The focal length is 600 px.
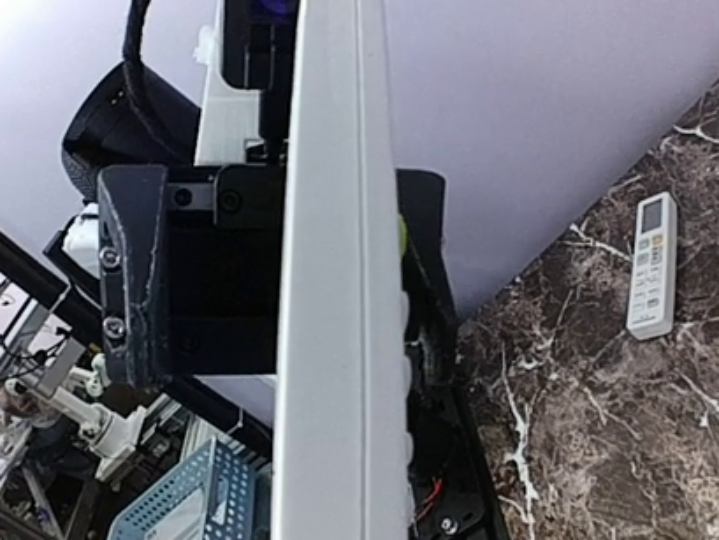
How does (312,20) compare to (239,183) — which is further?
(239,183)

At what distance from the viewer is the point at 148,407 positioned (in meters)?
1.319

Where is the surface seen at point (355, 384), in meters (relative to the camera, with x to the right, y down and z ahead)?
(0.000, 0.013, 0.067)

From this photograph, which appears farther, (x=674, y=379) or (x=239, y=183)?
(x=674, y=379)

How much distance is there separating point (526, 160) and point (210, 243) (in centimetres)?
50.9

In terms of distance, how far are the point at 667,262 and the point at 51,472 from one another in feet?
11.942

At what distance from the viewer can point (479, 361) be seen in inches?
24.23

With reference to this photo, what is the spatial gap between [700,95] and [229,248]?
2.076 ft

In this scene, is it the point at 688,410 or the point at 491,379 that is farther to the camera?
the point at 491,379

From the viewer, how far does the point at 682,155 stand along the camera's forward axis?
0.546 meters

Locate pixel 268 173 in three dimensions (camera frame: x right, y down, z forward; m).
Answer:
(-0.029, -0.031, 0.188)

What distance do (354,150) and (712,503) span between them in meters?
0.372

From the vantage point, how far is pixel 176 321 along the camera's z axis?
18.8 cm

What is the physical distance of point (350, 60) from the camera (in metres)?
0.090

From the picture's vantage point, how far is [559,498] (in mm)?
424

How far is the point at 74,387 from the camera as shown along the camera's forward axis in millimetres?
1211

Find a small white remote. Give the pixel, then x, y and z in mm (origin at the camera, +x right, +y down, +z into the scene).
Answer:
[651,266], at (249, -1, 473)

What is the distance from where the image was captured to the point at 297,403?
0.214 ft
